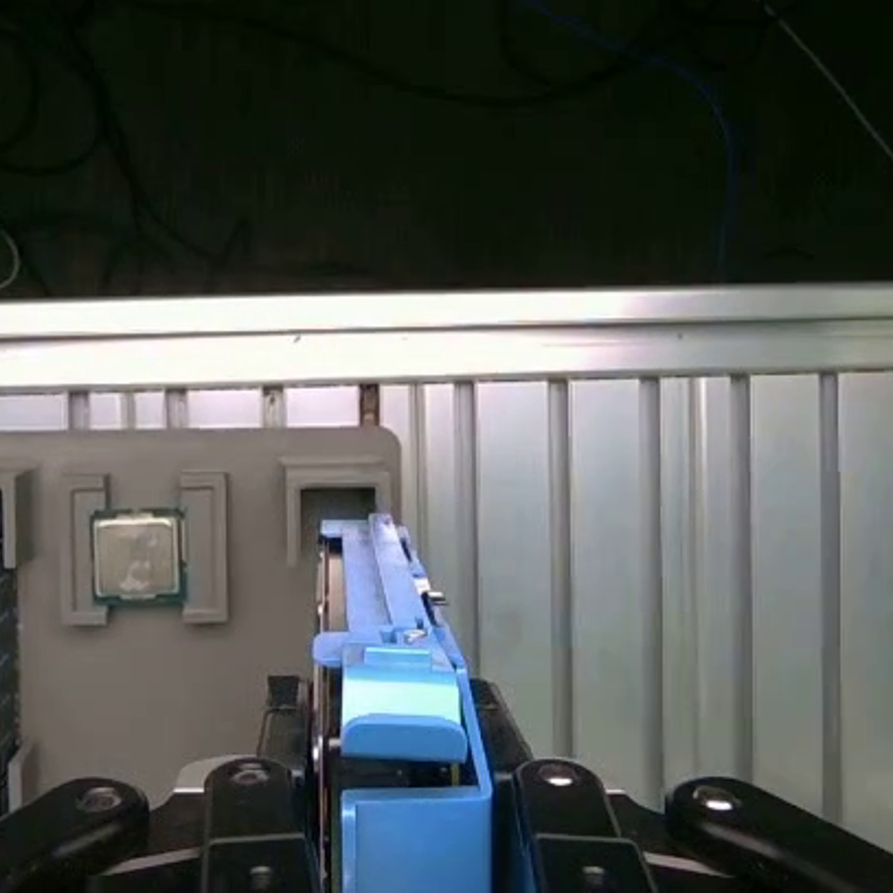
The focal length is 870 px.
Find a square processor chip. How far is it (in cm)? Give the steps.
Location: (139, 556)
Opposite edges: (137, 510), (137, 604)
Size in pixels = 604 - 510 = 94 px
True size ≈ 3.7 cm
Distance = focal length · true size / size in pixels = 870 · 3.7 / 94 = 34.2 cm
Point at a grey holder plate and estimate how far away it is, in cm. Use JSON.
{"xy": [257, 659], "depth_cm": 35.1}
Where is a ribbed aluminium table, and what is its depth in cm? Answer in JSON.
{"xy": [777, 564], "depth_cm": 37.1}
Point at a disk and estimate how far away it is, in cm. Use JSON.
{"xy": [374, 586], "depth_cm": 18.2}
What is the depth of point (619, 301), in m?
0.365
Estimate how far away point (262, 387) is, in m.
0.358
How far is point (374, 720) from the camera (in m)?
0.118
